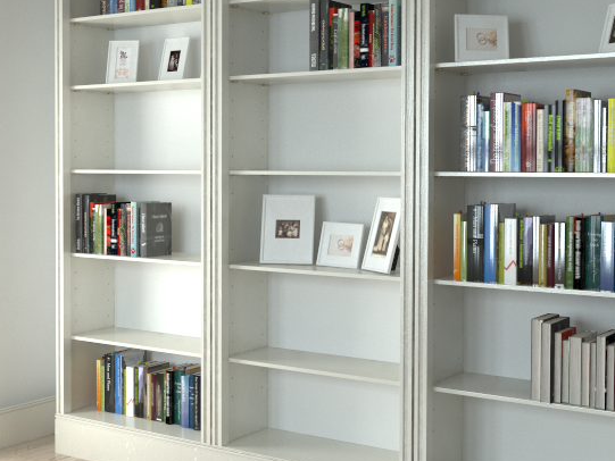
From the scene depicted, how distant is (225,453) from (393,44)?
6.16 feet

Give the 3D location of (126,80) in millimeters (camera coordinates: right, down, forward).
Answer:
(-878, -731, 4840)

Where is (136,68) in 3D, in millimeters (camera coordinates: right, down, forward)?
(-828, -786, 4840)

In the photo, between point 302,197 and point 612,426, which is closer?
point 612,426

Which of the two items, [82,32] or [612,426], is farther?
[82,32]

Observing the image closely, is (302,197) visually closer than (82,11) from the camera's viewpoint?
Yes

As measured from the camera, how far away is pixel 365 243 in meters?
4.38

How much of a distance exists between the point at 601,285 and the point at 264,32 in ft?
6.34

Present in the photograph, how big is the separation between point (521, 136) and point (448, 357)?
3.09 ft

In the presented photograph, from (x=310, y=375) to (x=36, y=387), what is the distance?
5.36 ft

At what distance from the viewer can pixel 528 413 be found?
4.02m

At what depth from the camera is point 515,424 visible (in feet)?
13.3

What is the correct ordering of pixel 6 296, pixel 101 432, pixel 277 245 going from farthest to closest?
pixel 6 296, pixel 101 432, pixel 277 245

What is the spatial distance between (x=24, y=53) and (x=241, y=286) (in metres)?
1.77

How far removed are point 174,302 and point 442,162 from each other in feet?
5.58

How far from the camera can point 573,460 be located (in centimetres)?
393

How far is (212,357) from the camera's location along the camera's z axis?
4.40 m

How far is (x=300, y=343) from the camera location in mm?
4589

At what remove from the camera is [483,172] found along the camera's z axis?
12.4 ft

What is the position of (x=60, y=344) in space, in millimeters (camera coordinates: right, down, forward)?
(-1207, 558, 4905)

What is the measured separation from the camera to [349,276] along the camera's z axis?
13.3 ft

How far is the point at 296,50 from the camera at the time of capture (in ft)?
14.8

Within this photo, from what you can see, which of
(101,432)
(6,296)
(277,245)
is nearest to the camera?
(277,245)
